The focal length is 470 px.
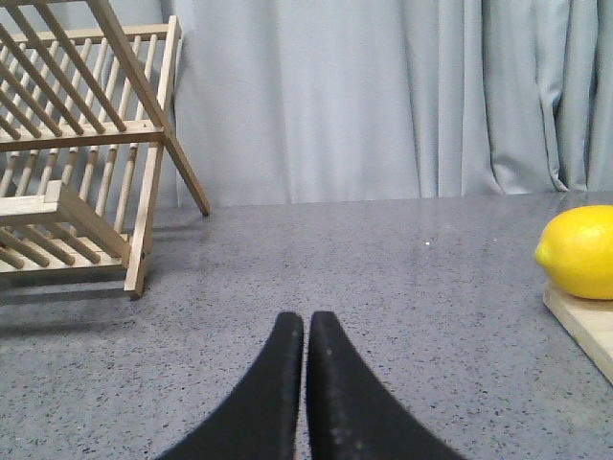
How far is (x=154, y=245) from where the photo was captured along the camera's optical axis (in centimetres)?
58.1

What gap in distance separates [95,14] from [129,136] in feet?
0.48

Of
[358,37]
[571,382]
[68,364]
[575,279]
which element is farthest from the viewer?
[358,37]

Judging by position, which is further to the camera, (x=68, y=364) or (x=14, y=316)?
(x=14, y=316)

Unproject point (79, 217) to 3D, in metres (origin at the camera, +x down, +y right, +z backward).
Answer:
(0.005, -0.170, -0.355)

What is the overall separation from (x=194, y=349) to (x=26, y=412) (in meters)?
0.11

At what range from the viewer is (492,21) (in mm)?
631

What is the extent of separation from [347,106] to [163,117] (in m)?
0.28

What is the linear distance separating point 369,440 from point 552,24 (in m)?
0.68

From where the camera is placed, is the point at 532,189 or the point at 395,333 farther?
the point at 532,189

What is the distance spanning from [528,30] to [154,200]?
0.51 metres

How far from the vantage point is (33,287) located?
483 mm

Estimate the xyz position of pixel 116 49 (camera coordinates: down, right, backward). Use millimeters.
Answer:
(-138, -163, -407)

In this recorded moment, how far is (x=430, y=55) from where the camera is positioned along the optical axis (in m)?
0.66

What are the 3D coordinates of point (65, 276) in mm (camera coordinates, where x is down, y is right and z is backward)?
(69, -256, -505)

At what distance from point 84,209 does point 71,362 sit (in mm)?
113

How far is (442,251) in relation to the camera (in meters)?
0.49

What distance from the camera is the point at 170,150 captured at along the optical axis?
0.54m

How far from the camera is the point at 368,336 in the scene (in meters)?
0.34

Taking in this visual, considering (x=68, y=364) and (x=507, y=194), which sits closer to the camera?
(x=68, y=364)

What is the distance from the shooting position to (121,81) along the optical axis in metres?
0.64

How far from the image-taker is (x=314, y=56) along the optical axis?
674 mm

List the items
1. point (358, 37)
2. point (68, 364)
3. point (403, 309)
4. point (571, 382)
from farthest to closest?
point (358, 37) → point (403, 309) → point (68, 364) → point (571, 382)
